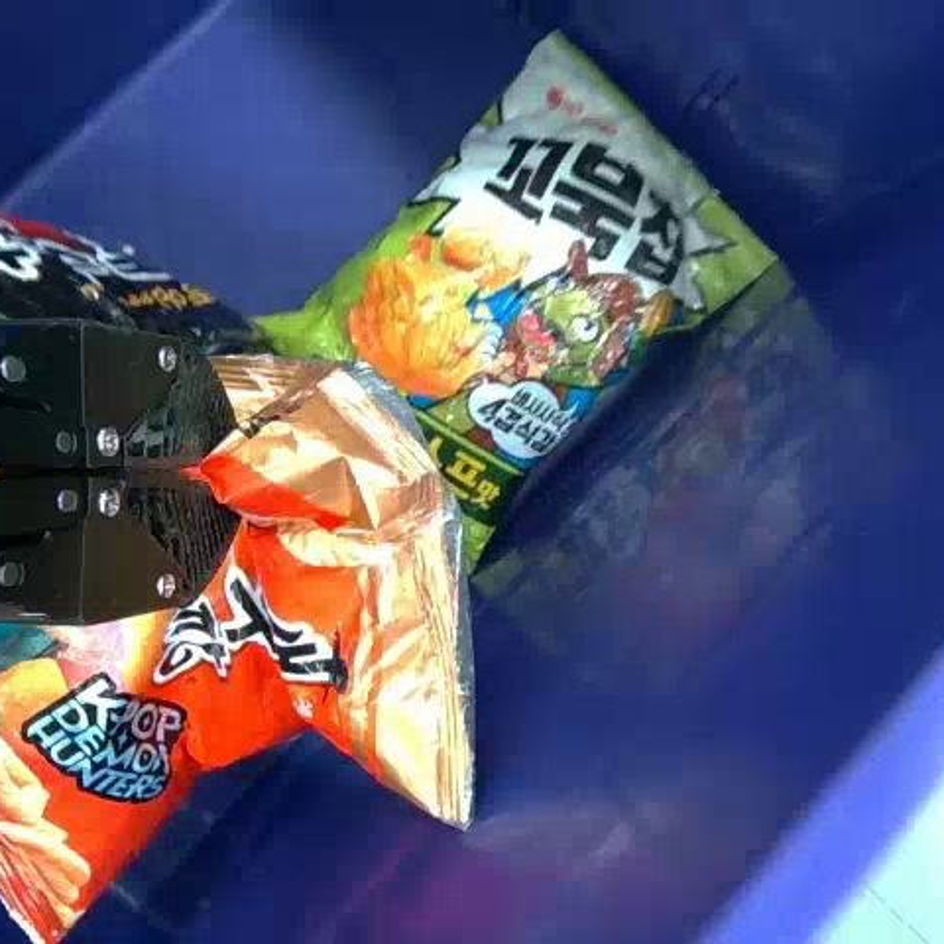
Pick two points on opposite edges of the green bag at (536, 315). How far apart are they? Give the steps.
Real size ≈ 12.8 cm
Opposite edges: (419, 194), (608, 389)
Apparent size = √((608 - 419)² + (389 - 194)²) = 272 px
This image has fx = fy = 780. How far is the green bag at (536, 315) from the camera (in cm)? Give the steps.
Distance = focal length × real size / apparent size = 780 × 12.8 / 272 = 36.7 cm
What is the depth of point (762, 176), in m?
0.368
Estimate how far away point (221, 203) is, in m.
0.391
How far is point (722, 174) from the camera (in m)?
0.382
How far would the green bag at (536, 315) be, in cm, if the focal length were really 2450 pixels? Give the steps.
Distance = focal length × real size / apparent size = 2450 × 12.8 / 272 = 115.3 cm
